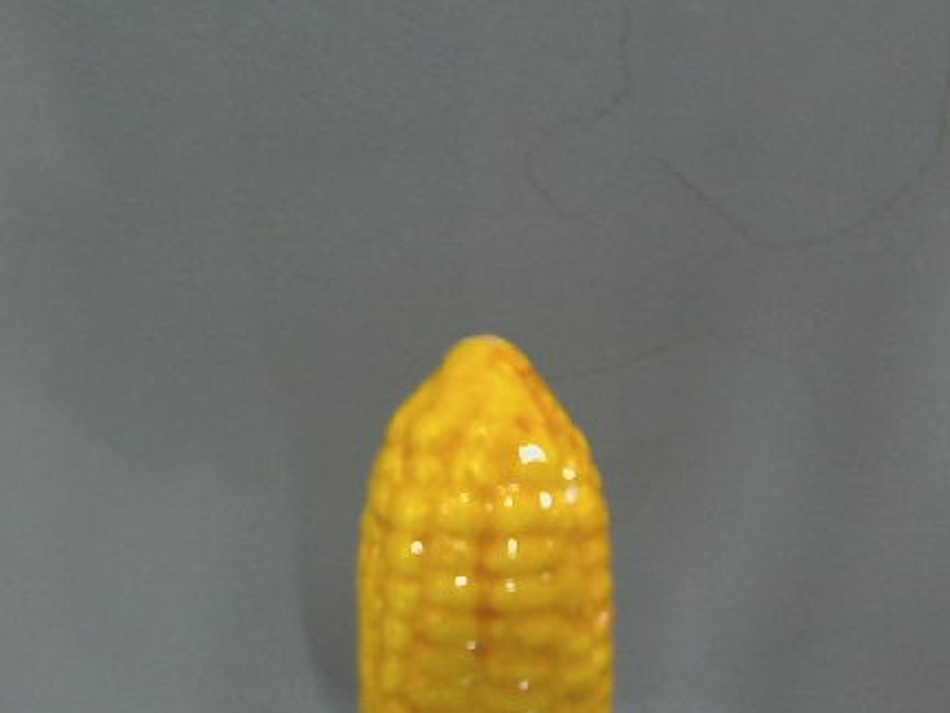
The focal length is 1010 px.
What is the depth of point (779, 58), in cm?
19.1
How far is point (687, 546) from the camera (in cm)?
20.5
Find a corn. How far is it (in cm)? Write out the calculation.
Pixel: (482, 551)
Edges: (359, 553), (608, 553)
Apparent size = 608 - 359 = 249 px
Actual size ~ 3.5 cm
Distance from the camera = focal length * actual size / apparent size = 1010 * 3.5 / 249 = 14.2 cm
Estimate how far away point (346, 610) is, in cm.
21.0
